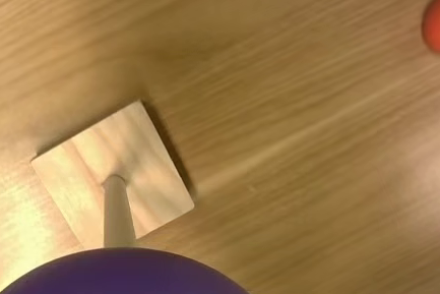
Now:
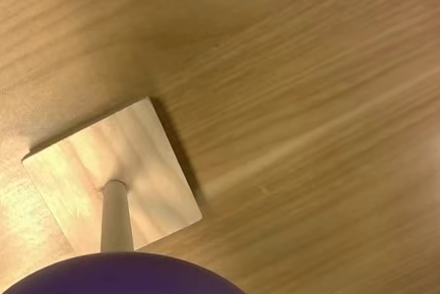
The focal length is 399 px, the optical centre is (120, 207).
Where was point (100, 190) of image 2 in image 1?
[101, 185]
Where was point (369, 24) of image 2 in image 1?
[339, 43]
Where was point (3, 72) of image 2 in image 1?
[20, 80]
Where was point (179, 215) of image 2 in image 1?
[174, 205]
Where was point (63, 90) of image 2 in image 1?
[73, 96]
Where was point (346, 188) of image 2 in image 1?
[325, 188]
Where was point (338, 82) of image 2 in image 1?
[315, 93]
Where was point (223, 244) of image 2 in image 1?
[215, 239]
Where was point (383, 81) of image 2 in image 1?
[354, 92]
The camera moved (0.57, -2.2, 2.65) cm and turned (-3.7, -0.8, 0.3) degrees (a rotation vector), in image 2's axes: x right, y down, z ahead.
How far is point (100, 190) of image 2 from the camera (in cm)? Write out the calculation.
Match in image 1: (101, 185)
Lens distortion: small
With the camera's turn undone = (101, 185) rotated by (3.7, 0.8, -0.3) degrees = (106, 159)
Shift in y = 159 - 190 = -31 px
Pixels from centre = 159 - 207 = -48 px
Depth = (focal length × move down - pixels from centre × move ahead) / shift = (399 × (-2.2) - (-48) × 2.65) / (-31) = (-877.8 - (-127.2)) / (-31) = -750.6 / (-31) = 24.2 cm
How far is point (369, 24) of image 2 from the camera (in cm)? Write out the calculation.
Match in image 1: (339, 43)
Lens distortion: small
With the camera's turn undone = (339, 43) rotated by (3.7, 0.8, -0.3) degrees = (352, 9)
Shift in x = 352 - 369 = -17 px
Pixels from centre = 352 - 120 = 232 px
Depth = (focal length × move right - pixels from centre × move ahead) / shift = (399 × 0.57 - 232 × 2.65) / (-17) = (227.43 - 614.8) / (-17) = -387.37 / (-17) = 22.8 cm
